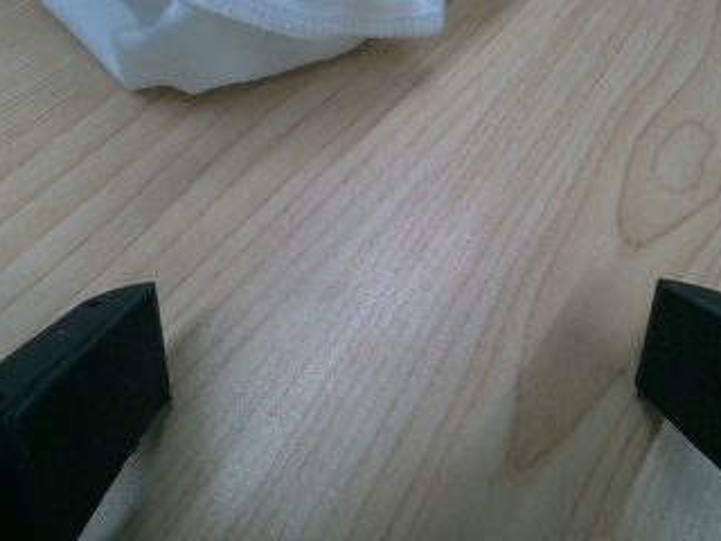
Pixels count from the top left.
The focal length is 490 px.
**Question:** At what distance from the camera does the surface at (264, 402) appear (metres)? Tell me briefly.
**Answer:** It's 0.094 metres away.

**Question:** So how far away from us is the surface at (163, 501) in this picture (metres)? Tell me briefly.
**Answer:** Maybe 0.086 metres.

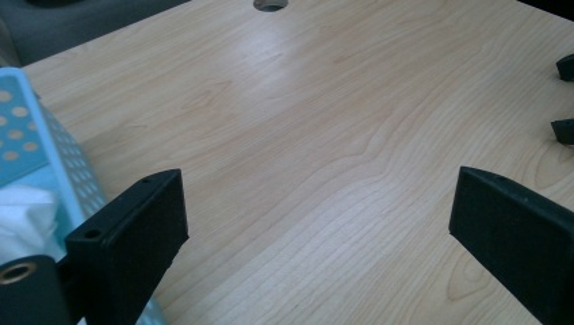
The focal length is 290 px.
**Question:** At what distance from the camera does the surface at (470, 127) appear (metres)? Tell me briefly.
**Answer:** It's 0.274 metres away.

**Question:** So how far away from us is the surface at (390, 123) in this picture (metres)? Tell me briefly.
**Answer:** Maybe 0.279 metres.

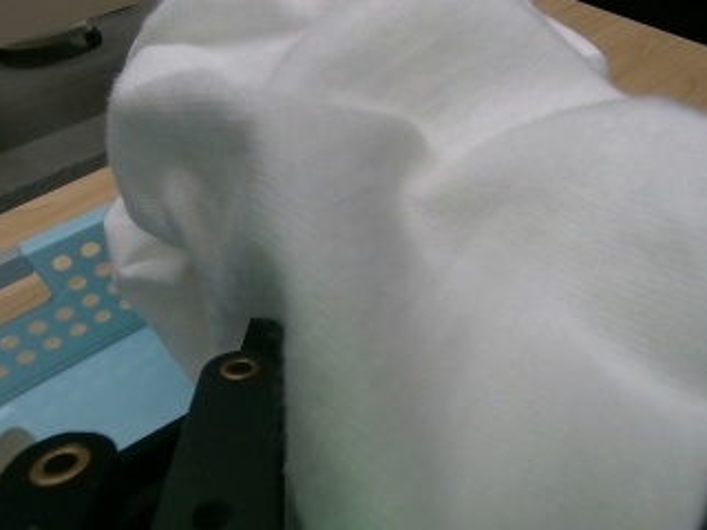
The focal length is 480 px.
**Question:** At what distance from the camera does the surface at (71, 387) appear (metres)? Tell me briefly.
**Answer:** It's 0.268 metres away.

**Question:** So how far away from us is the surface at (129, 343) in this picture (metres)? Tell me briefly.
**Answer:** Maybe 0.285 metres.

